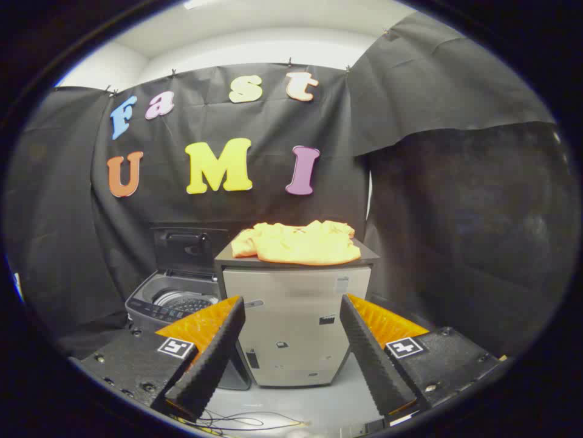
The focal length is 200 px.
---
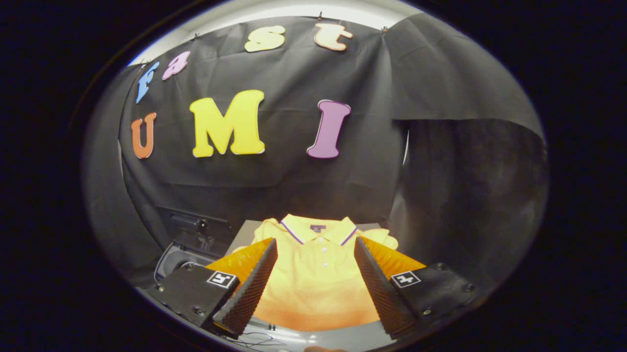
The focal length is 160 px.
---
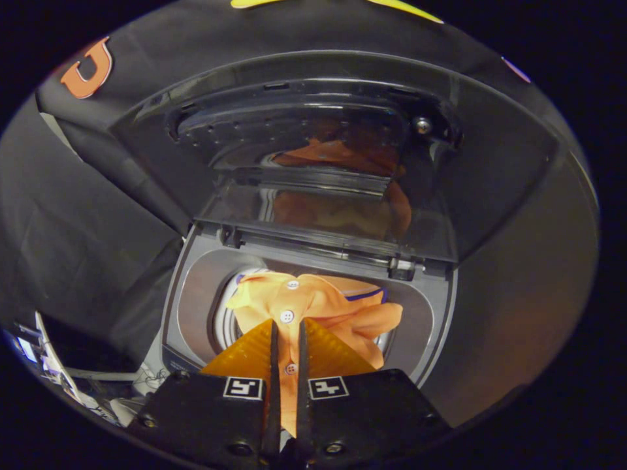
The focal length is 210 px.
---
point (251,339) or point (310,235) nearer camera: point (251,339)
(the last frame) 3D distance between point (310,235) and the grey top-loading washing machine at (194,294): 189mm
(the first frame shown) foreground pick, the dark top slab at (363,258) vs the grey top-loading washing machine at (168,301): the dark top slab
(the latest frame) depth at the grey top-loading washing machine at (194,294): 248mm
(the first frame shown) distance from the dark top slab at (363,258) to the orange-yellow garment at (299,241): 160mm
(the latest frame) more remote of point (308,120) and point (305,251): point (305,251)
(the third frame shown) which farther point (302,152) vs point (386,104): point (302,152)
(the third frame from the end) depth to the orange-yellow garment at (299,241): 473mm
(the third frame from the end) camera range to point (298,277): 380mm
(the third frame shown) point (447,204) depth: 132mm
